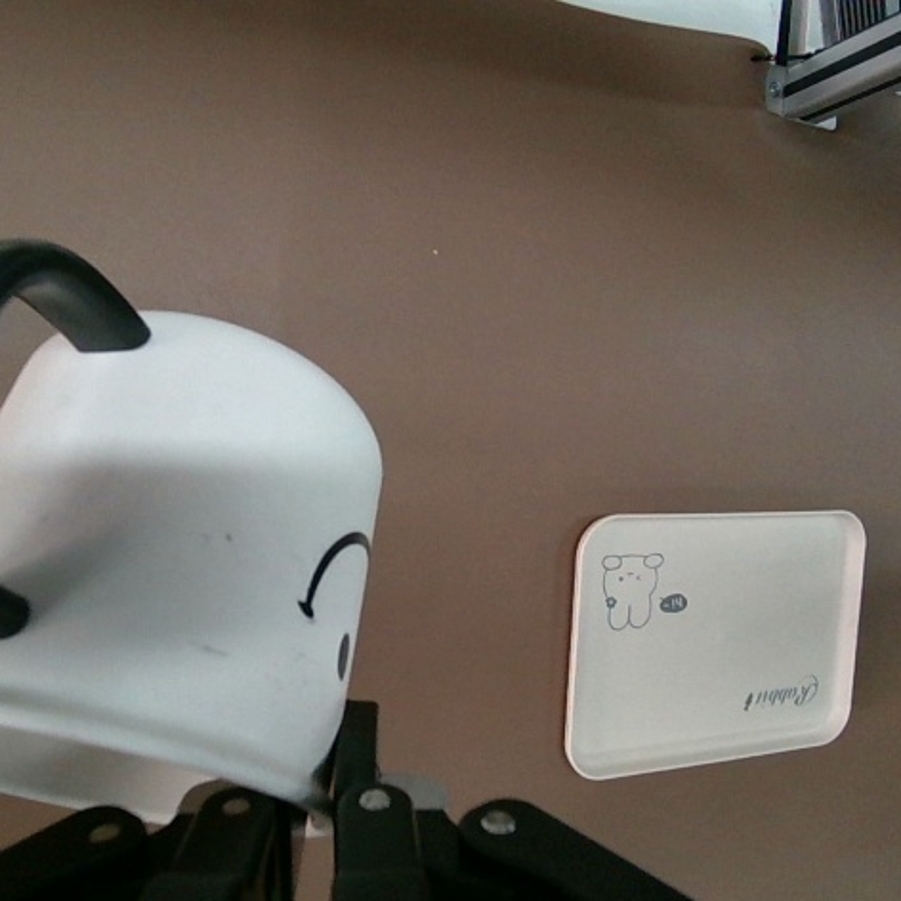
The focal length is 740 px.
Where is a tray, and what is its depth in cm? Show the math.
Pixel: (720, 640)
Endpoints: (712, 514), (717, 762)
Span in the image = sqrt((717 - 712)^2 + (762 - 514)^2) = 248 px
Actual span: about 22.0 cm
Depth = focal length * actual span / span in the image = 740 * 22.0 / 248 = 65.6 cm
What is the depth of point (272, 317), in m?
0.497
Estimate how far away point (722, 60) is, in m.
0.591
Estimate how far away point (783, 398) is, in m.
0.641
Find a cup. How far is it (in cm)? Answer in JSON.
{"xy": [138, 554], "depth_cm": 11.7}
